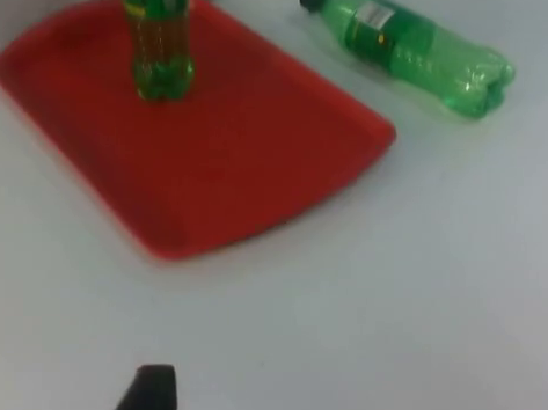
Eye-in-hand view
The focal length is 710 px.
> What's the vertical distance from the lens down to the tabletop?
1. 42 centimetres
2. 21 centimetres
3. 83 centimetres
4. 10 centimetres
1
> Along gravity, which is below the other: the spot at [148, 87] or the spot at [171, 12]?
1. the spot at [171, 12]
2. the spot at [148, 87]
2
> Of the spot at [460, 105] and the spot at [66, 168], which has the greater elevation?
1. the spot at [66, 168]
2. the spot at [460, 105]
2
